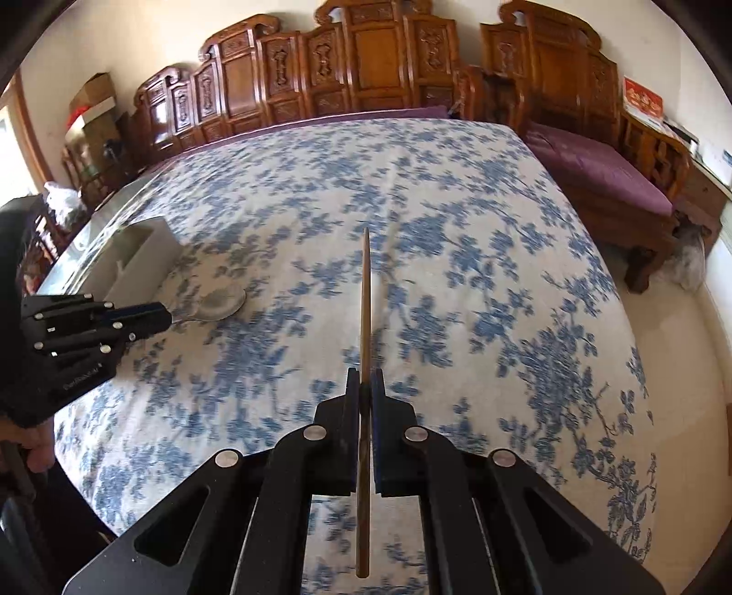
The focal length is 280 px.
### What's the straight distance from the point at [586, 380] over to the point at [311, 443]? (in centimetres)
19.2 cm

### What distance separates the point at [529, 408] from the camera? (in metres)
0.151 m

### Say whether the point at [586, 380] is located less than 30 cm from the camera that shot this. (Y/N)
Y

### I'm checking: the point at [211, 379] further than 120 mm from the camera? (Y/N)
Y

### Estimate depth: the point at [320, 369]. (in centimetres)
18.9 cm

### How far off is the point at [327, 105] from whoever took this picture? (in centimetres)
104.2 cm

